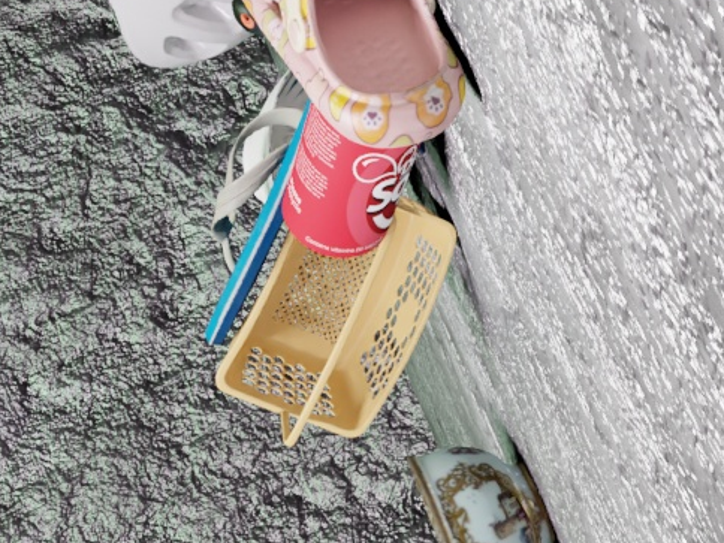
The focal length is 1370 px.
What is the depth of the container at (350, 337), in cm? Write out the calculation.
Endpoints: (412, 200), (283, 442)
Real size ≈ 20.6 cm
Size in the image = sqrt((412 - 283)^2 + (442 - 200)^2) = 274 px
Depth = focal length * real size / size in the image = 1370 * 20.6 / 274 = 103.0 cm
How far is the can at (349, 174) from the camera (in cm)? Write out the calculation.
Endpoints: (356, 142), (317, 253)
Real size ≈ 7.7 cm
Size in the image = sqrt((356 - 317)^2 + (253 - 142)^2) = 118 px
Depth = focal length * real size / size in the image = 1370 * 7.7 / 118 = 89.4 cm
